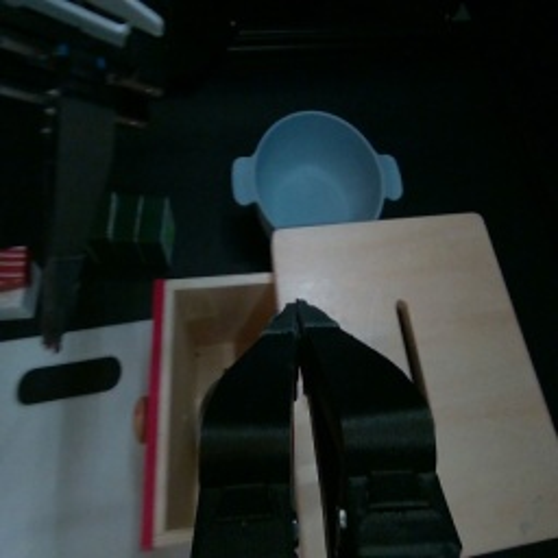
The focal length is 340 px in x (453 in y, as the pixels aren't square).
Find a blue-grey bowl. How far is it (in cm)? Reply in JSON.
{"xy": [323, 171], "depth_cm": 35.4}
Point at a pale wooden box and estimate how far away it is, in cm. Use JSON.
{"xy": [428, 328], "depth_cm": 19.4}
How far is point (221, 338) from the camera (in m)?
0.268
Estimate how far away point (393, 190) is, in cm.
29.6
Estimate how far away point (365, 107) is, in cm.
42.0
